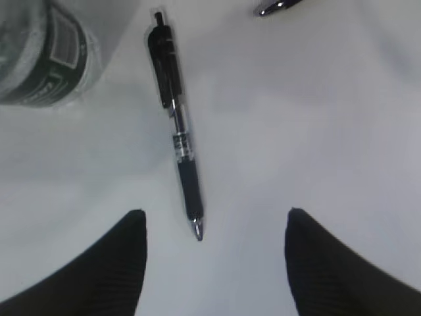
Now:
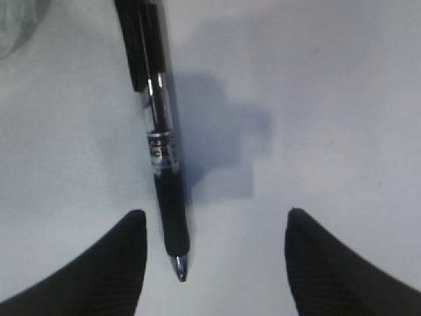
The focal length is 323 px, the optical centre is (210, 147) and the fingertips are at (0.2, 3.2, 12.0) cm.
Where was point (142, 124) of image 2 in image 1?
[168, 130]
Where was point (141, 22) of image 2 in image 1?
[167, 65]
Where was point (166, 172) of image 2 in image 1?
[185, 158]
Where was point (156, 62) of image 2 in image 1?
[176, 88]
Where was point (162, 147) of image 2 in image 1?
[182, 141]
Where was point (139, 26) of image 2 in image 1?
[165, 67]
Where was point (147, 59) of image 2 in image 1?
[171, 87]
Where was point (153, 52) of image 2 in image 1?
[175, 82]
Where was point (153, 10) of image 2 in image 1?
[174, 57]
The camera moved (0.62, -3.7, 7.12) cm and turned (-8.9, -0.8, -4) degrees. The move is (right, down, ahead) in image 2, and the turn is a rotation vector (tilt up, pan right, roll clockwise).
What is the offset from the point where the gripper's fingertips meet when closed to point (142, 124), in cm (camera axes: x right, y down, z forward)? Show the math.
In image 1: (168, 130)
Lens distortion: small
Corrected for the turn = (168, 130) rotated by (8.9, 0.8, 4) degrees = (175, 76)
Parallax in y = 76 - 124 = -48 px
Pixels from centre = 76 - 147 = -71 px
Depth = (focal length * move down - pixels from centre * move ahead) / parallax = (323 * (-3.7) - (-71) * 7.12) / (-48) = (-1195.1 - (-505.52)) / (-48) = -689.58 / (-48) = 14.4 cm
Right of the camera = (x - centre x) * depth / focal length = (142 - 210) * 14.4 / 323 = -3.0 cm
Down from the camera = (y - centre y) * depth / focal length = (124 - 147) * 14.4 / 323 = -1.0 cm
Offset = (right, down, depth) - fingertips = (-3.0, -1.0, 14.4) - (0.2, 3.2, 12.0) = (-3.2, -4.2, 2.4) cm
If I closed now, would that point be between the fingertips? no
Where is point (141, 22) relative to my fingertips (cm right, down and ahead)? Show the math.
In image 1: (167, 65)
Lens distortion: small
Corrected for the turn = (167, 65) rotated by (8.9, 0.8, 4) degrees = (177, 6)
Parallax in x = 177 - 141 = 36 px
Pixels from centre = 177 - 210 = -33 px
Depth = (focal length * move right - pixels from centre * move ahead) / parallax = (323 * 0.62 - (-33) * 7.12) / 36 = (200.26 - (-234.96)) / 36 = 435.22 / 36 = 12.1 cm
Right of the camera = (x - centre x) * depth / focal length = (141 - 210) * 12.1 / 323 = -2.6 cm
Down from the camera = (y - centre y) * depth / focal length = (22 - 147) * 12.1 / 323 = -4.7 cm
Offset = (right, down, depth) - fingertips = (-2.6, -4.7, 12.1) - (0.2, 3.2, 12.0) = (-2.8, -7.9, 0.1) cm
If I closed now, would that point be between the fingertips? no
